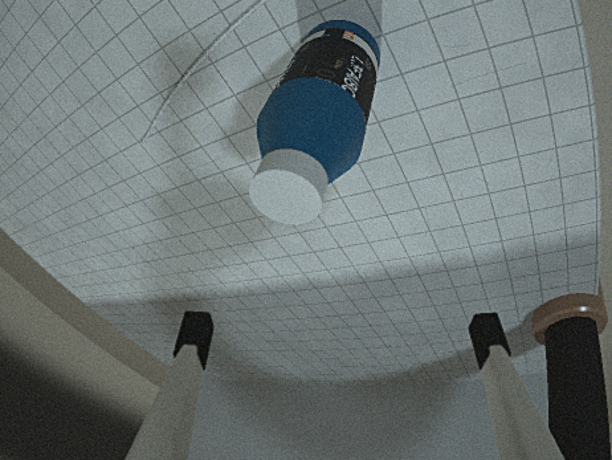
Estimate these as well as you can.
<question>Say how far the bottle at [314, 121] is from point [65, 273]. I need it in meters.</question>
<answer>0.633</answer>
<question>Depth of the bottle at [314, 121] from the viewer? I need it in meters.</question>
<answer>0.167</answer>
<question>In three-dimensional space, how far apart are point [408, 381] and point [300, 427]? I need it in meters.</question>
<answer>0.201</answer>
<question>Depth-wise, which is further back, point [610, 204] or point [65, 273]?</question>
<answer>point [610, 204]</answer>
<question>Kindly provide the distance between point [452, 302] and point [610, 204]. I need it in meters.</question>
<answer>1.398</answer>
